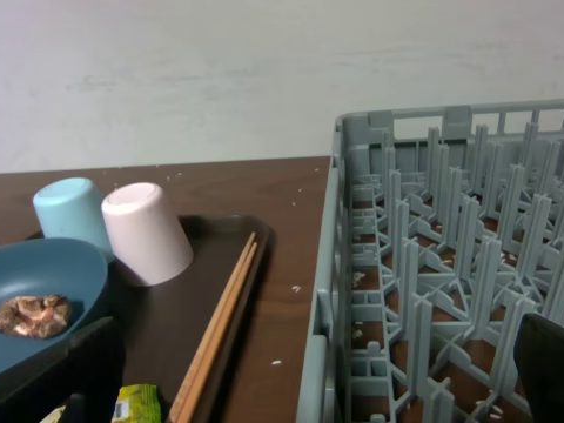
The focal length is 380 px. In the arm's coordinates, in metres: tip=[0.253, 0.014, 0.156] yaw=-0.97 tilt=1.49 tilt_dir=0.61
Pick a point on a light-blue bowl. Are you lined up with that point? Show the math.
Light-blue bowl: pixel (58, 264)
Where the gripper would land if it went straight down: below the picture
Error right in the picture: about -0.273 m
Error up in the picture: about 0.227 m
Picture right, in the arm's axes = (cos(yaw), sin(yaw)) = (cos(-0.97), sin(-0.97)) = (0.565, -0.825)
Picture up, in the arm's axes = (-sin(yaw), cos(yaw)) = (0.825, 0.565)
Move = error right * picture right + error up * picture up = -0.273 * (0.565, -0.825) + 0.227 * (0.825, 0.565) = (0.033, 0.353) m
Goal = tip + move = (0.253, 0.014) + (0.033, 0.353) = (0.286, 0.367) m
Distance to move = sqrt(0.033^2 + 0.353^2) = 0.355 m
Lined up (within 0.02 m)? 0.355 >= 0.02, so no
